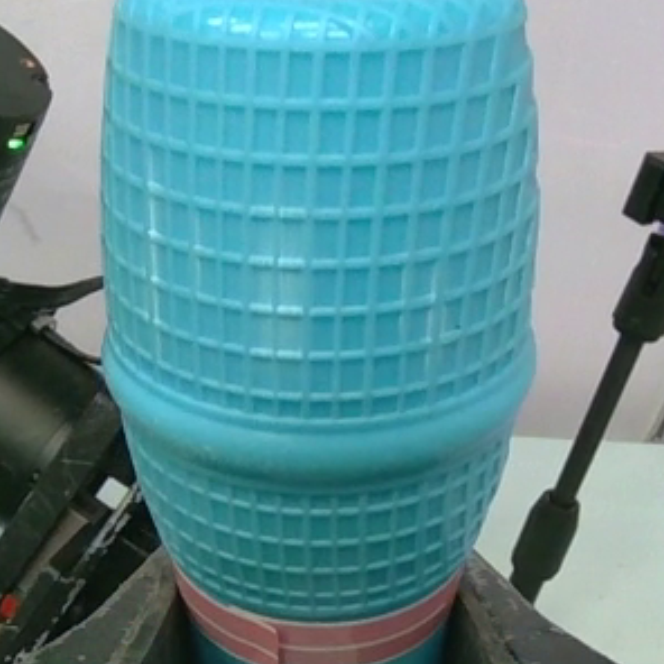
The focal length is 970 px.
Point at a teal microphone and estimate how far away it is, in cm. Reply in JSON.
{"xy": [319, 70], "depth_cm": 6.9}
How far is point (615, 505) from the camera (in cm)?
76.1
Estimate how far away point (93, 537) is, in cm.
24.0
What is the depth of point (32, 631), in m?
0.237
